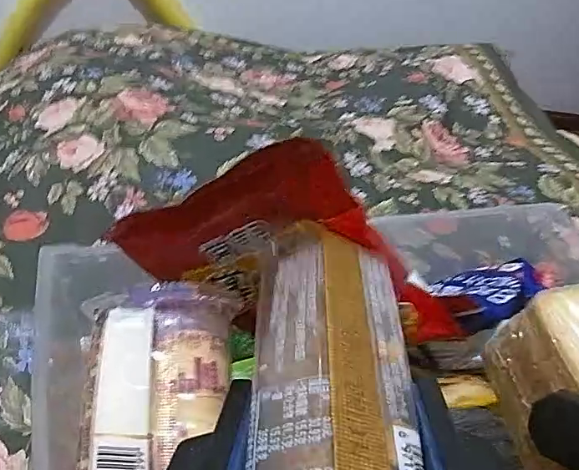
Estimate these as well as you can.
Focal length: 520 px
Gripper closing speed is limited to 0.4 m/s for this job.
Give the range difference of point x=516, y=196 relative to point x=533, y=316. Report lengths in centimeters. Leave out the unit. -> 24.0
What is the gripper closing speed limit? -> 0.4 m/s
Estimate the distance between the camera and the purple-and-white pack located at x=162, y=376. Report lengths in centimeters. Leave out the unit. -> 13.5
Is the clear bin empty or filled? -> It is filled with several packaged items.
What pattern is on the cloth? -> The cloth has a pattern of flowers and leaves on a dark green background.
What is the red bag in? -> The red bag is in a clear plastic bin with other packages.
